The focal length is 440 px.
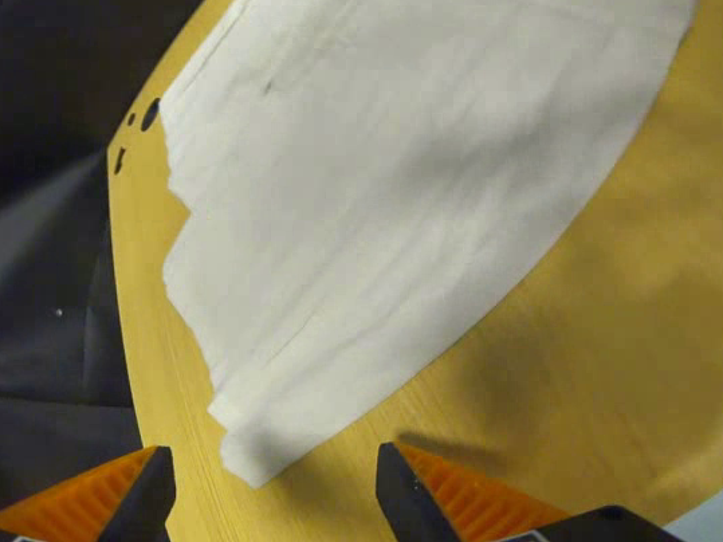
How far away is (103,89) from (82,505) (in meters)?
0.663

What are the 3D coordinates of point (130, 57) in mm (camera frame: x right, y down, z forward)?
(-331, -372, 504)

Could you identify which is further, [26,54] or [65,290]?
[65,290]

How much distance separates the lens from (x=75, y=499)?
8.9 centimetres

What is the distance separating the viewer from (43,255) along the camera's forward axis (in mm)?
568

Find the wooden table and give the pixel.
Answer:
(687, 306)

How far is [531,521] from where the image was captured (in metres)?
0.096

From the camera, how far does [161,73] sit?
0.524 m

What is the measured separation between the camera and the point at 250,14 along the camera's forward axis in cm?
37.8

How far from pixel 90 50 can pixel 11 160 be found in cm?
23.4

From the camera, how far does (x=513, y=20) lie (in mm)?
178

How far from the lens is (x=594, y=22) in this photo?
0.484 ft

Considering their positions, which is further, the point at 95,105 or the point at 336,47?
the point at 95,105

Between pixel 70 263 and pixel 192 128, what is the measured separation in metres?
0.414

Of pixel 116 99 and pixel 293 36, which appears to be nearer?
pixel 293 36

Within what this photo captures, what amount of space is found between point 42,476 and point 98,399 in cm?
19.5

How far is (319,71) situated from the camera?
0.276m

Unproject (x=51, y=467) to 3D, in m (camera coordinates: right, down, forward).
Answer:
(-0.455, 0.359, 0.469)
